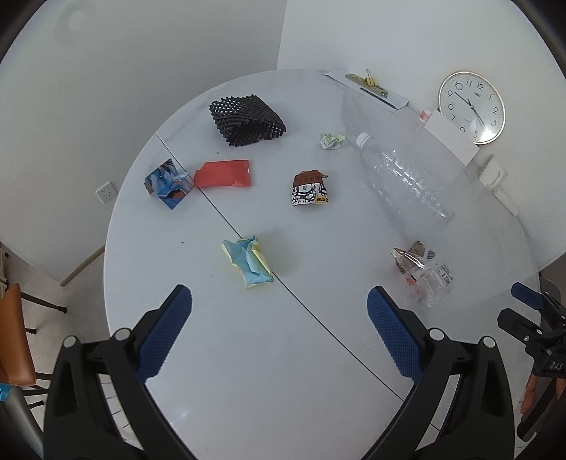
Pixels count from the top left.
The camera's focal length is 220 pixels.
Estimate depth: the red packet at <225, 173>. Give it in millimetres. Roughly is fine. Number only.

305

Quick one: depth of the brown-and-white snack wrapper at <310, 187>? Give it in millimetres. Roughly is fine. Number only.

302

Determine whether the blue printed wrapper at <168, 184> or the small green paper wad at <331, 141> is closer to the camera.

blue printed wrapper

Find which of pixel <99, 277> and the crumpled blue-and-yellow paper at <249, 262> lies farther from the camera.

pixel <99, 277>

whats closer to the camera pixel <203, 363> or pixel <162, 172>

pixel <203, 363>

